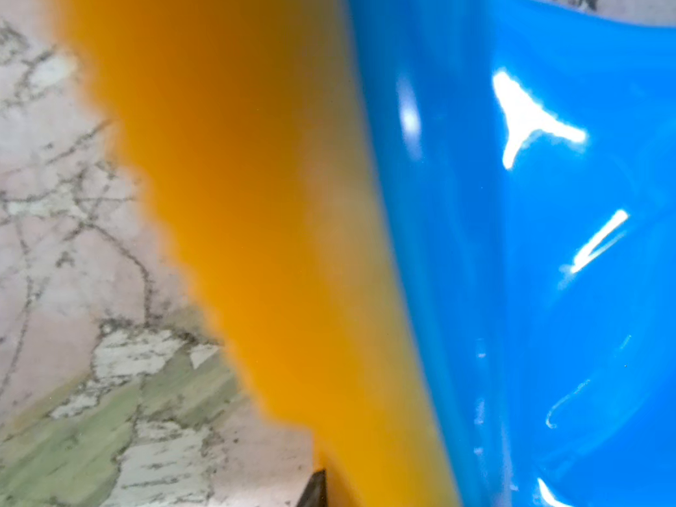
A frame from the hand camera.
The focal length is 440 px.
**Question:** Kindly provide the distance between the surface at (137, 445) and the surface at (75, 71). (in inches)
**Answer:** around 3.3in

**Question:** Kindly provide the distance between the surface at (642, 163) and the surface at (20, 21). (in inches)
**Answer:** around 6.0in

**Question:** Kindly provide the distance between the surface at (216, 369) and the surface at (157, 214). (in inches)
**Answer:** around 1.5in

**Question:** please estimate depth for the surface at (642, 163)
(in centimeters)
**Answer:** around 11.3cm

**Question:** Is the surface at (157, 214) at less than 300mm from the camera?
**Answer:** yes

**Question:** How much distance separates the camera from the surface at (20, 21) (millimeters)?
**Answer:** around 99mm

